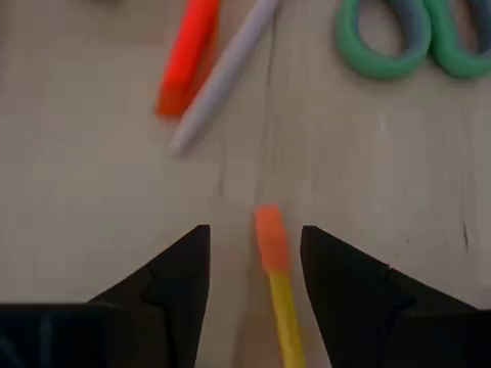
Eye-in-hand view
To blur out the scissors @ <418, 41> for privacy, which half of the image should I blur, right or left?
right
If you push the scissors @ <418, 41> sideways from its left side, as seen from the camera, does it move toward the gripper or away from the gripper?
away from the gripper
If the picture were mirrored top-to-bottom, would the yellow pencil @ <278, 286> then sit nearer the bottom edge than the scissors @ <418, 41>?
no
